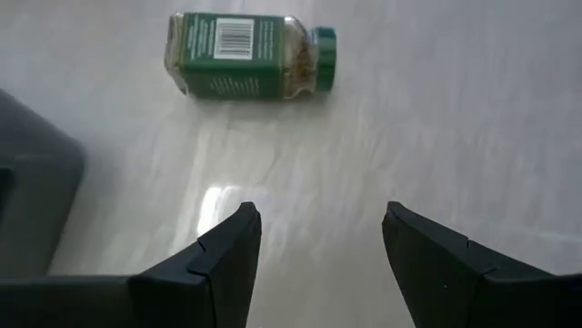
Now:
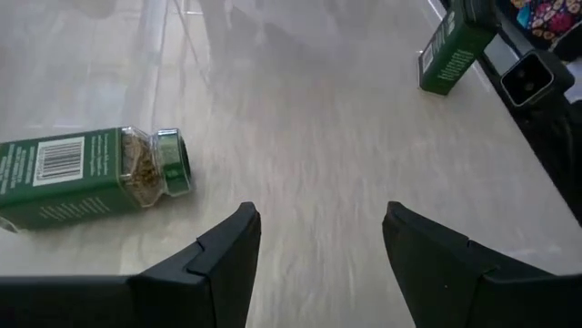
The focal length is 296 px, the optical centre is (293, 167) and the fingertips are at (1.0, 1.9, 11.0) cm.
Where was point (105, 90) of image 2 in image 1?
out of view
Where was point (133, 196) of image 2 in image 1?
[283, 86]
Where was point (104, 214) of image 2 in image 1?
[252, 96]
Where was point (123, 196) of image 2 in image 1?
[277, 84]
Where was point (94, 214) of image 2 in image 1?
[245, 94]
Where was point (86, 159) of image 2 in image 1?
[255, 43]
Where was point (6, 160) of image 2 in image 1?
[193, 30]
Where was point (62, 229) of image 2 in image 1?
[214, 101]
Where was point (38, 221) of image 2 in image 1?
[205, 90]
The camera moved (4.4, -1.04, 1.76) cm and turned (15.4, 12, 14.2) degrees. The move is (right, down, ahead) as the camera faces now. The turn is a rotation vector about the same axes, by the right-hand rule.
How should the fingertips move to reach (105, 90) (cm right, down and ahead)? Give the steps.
Match in image 1: out of view, so can't triangulate
Depth by eye ≈ 24.5 cm
Right of the camera ≈ -15.8 cm
Down from the camera ≈ -6.4 cm
Offset = (right, down, depth) - fingertips = (-15.8, -6.4, 24.5) - (1.0, 1.9, 11.0) = (-16.8, -8.3, 13.5) cm
Between the fingers? no
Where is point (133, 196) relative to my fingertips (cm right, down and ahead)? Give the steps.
Match in image 1: (283, 86)
Lens distortion: small
With the camera's turn undone = (283, 86) rotated by (-15.4, -12, -14.2) degrees = (211, 178)
Shift in x = 211 - 133 = 78 px
Pixels from centre = 211 - 293 = -82 px
Depth = (focal length × move right - pixels from centre × move ahead) / shift = (296 × 4.4 - (-82) × 1.76) / 78 = (1302.4 - (-144.32)) / 78 = 1446.72 / 78 = 18.5 cm
Right of the camera = (x - centre x) × depth / focal length = (133 - 293) × 18.5 / 296 = -10.0 cm
Down from the camera = (y - centre y) × depth / focal length = (196 - 167) × 18.5 / 296 = 1.8 cm
Offset = (right, down, depth) - fingertips = (-10.0, 1.8, 18.5) - (1.0, 1.9, 11.0) = (-11.0, -0.1, 7.5) cm
Between the fingers? no
